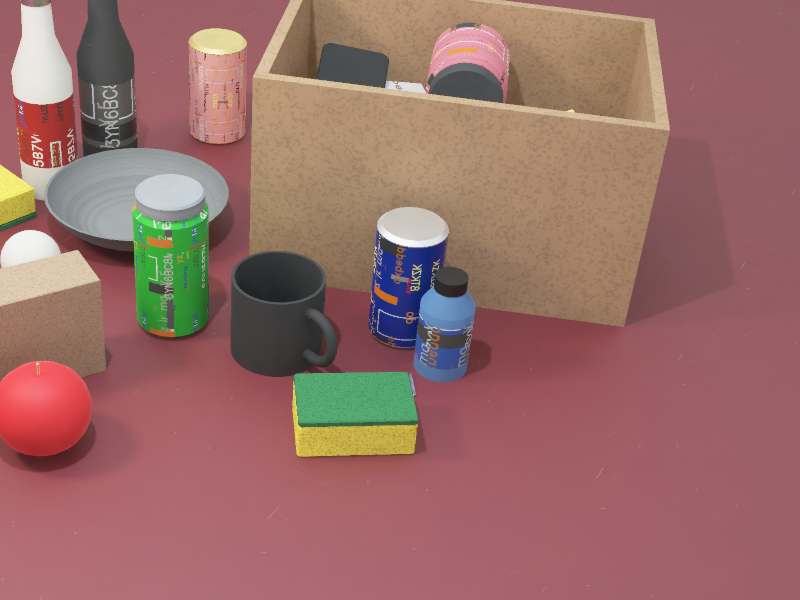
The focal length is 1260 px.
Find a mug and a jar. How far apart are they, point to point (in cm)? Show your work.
Mug: at (279, 325), depth ~ 111.2 cm
Jar: at (171, 255), depth ~ 111.9 cm
Gap in the image plane ~ 11.5 cm
Depth gap = 111.9 - 111.2 = 0.7 cm
Total distance = sqrt(gap in the image plane**2 + depth gap**2) = sqrt(11.5**2 + 0.7**2) = 11.5 cm
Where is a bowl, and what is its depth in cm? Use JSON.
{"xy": [110, 191], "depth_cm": 136.2}
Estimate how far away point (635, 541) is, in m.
1.014
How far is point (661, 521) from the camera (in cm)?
103.5
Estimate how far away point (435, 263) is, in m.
1.145
